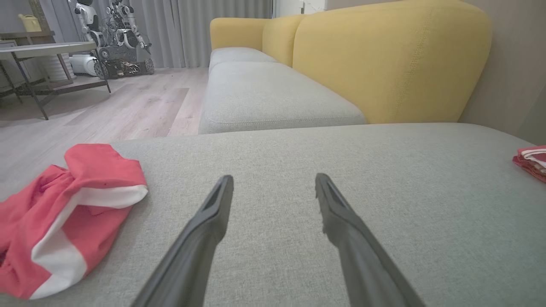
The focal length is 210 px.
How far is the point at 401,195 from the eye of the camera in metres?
0.279

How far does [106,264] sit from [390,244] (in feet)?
0.946

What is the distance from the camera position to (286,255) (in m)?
0.208

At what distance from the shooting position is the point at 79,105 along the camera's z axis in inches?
65.79

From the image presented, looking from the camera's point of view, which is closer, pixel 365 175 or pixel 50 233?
pixel 50 233

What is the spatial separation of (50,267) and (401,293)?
24.2cm

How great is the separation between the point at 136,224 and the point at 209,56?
3666 mm

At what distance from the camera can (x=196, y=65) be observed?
334.1cm

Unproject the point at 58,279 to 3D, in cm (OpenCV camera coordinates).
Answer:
(-18.0, 9.8, 16.2)

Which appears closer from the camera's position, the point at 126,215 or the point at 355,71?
the point at 126,215

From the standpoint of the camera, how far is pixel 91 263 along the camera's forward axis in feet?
0.583

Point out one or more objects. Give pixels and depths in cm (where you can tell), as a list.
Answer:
- curtains (205, 26)
- table (42, 49)
- wheeled machine (115, 39): 258.5 cm

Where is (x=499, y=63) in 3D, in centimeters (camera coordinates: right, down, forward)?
(69.7, -30.8, 59.9)

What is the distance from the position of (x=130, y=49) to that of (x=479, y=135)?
3.494 metres

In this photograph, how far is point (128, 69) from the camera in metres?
2.623

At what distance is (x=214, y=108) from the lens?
0.673 meters

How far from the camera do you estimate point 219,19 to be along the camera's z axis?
2.498 m
